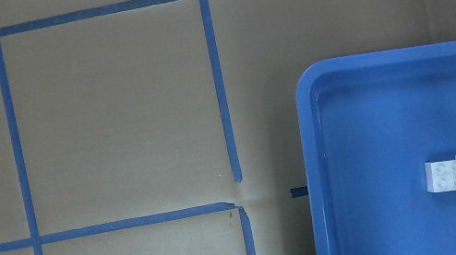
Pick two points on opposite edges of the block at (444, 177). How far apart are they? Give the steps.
True size ≈ 3.1 cm
Edges: (443, 161), (445, 191)
Apparent size = sqrt((445 - 443)^2 + (191 - 161)^2) = 30 px
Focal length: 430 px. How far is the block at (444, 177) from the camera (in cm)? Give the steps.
Distance = focal length * true size / apparent size = 430 * 3.1 / 30 = 44.4 cm
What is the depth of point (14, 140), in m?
0.485
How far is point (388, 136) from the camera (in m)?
0.471
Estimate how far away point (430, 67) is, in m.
0.461
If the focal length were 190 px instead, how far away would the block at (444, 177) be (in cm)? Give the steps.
Distance = focal length * true size / apparent size = 190 * 3.1 / 30 = 19.6 cm
